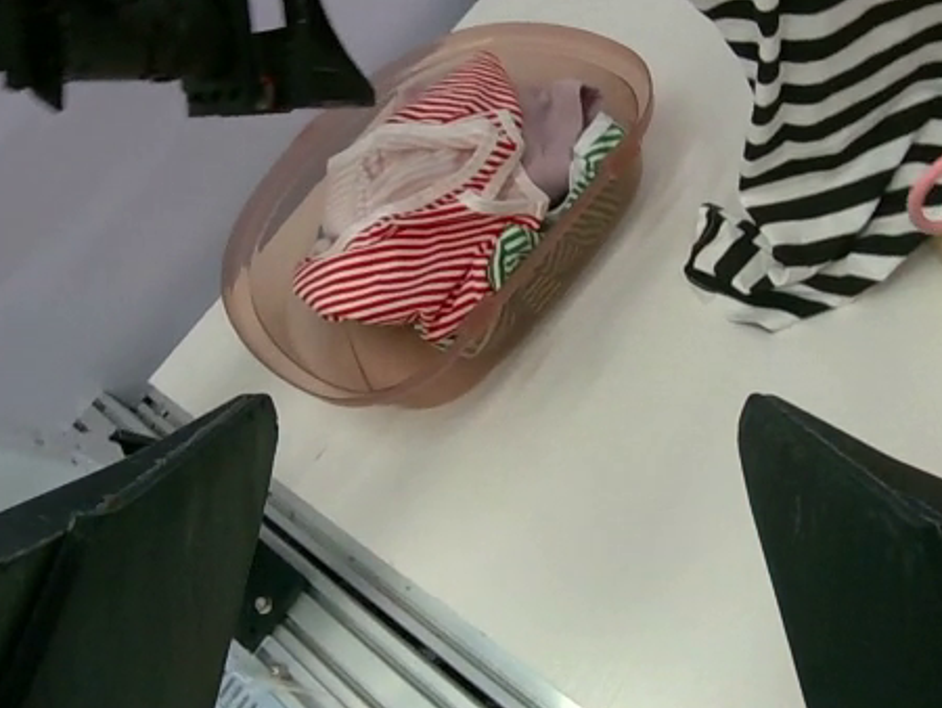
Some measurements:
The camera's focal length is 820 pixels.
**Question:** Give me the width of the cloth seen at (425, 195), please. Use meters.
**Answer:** 0.259 m

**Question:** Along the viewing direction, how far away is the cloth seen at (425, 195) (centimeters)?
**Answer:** 70.3 cm

